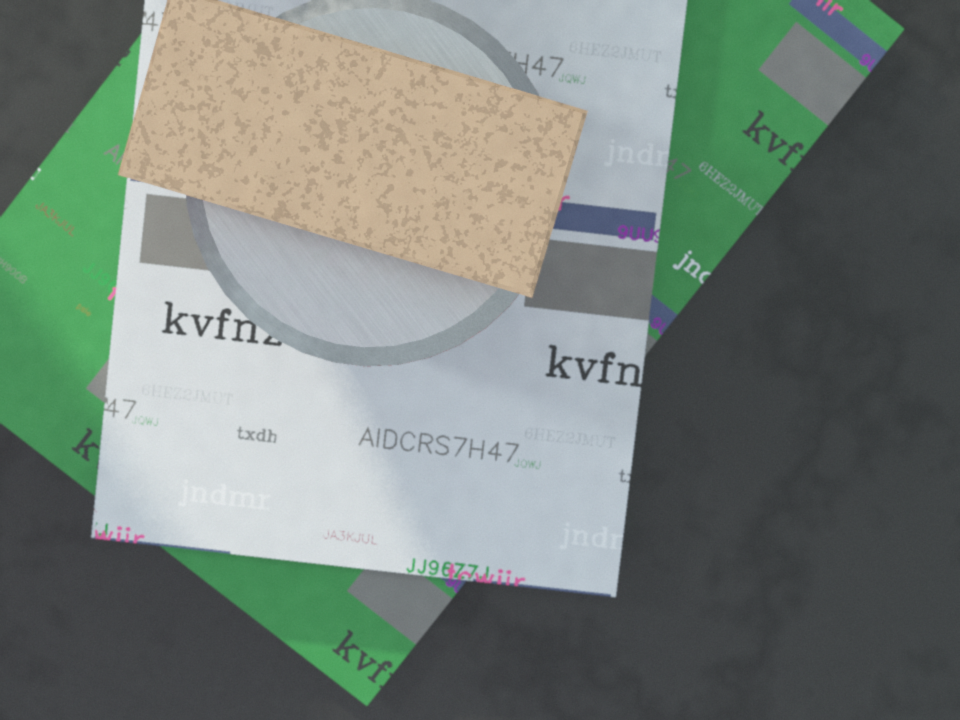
Depth to pixel <41, 432>, please. Report lengths in m.
0.446
So how far away from us is the box at <352, 142> in this picture in m?
0.287
How far away from the viewer does pixel <527, 487> sit in m?
0.433
What's the z-distance of pixel <192, 478> from the camera in m?
0.433
Range to pixel <550, 467> in m?
0.433
Estimate depth: pixel <211, 562>. Report lengths in m.
0.448
